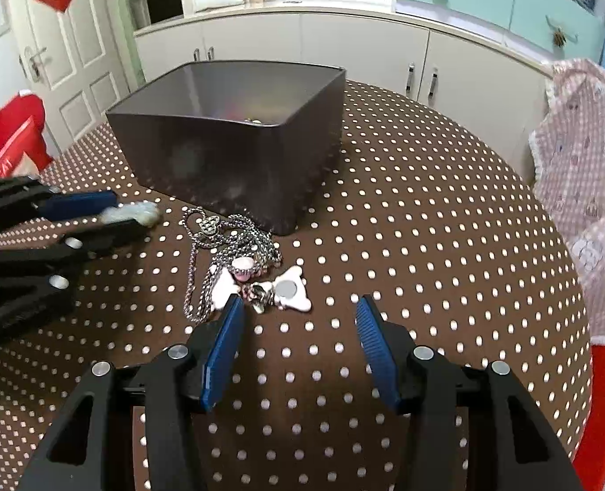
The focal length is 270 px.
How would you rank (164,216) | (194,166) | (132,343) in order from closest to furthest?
(132,343)
(194,166)
(164,216)

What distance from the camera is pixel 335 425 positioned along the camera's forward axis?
0.096 metres

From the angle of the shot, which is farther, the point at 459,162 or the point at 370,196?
the point at 459,162

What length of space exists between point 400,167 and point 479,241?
0.263 ft

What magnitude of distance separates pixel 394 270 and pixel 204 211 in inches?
4.69

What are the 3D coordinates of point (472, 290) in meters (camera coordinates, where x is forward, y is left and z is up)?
(0.129, -0.093, -0.026)

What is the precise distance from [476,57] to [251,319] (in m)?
0.823

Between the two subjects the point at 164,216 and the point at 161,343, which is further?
the point at 164,216

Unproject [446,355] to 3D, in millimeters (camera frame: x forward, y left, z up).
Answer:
(110, -68, -53)

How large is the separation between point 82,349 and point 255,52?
920mm

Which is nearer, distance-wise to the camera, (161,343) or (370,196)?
(161,343)

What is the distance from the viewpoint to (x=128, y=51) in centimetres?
138.4

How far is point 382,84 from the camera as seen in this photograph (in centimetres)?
68.4

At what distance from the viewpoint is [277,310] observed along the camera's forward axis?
0.420ft

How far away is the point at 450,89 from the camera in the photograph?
2.002ft

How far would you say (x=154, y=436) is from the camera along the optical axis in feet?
0.133

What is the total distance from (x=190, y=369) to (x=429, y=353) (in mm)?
70

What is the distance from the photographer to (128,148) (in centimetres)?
15.3

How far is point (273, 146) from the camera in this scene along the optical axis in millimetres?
107

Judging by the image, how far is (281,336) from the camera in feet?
0.395

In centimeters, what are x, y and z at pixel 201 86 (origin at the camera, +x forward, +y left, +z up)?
(19.7, 8.8, 13.7)

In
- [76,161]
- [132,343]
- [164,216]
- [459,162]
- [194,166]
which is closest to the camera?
[132,343]

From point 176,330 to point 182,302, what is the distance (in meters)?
0.015
